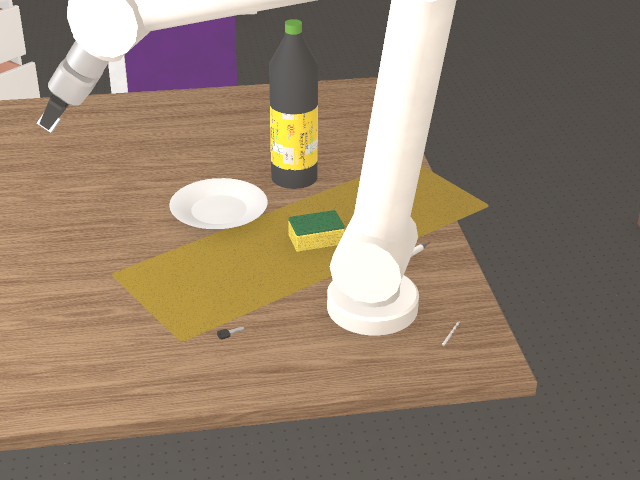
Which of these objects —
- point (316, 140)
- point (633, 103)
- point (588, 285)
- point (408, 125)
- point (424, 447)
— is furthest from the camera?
point (633, 103)

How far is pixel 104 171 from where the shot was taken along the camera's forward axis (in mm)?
2043

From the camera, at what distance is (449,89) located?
3.988m

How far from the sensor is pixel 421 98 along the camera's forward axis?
143.0 centimetres

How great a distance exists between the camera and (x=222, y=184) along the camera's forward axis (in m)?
1.979

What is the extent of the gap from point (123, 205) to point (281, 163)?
299 mm

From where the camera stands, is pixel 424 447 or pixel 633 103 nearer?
pixel 424 447

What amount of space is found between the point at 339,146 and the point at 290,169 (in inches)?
7.71

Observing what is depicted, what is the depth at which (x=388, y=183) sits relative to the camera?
150.4 centimetres

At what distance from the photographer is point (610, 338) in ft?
9.030

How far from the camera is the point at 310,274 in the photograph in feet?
5.783

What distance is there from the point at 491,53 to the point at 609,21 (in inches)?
25.71

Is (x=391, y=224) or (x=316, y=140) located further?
(x=316, y=140)

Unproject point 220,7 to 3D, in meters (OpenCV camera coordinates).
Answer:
(-0.136, -0.317, 1.452)

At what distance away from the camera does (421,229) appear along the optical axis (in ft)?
6.167

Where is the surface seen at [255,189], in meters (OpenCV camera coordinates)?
(-0.119, -0.093, 1.959)

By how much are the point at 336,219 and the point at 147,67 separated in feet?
5.140
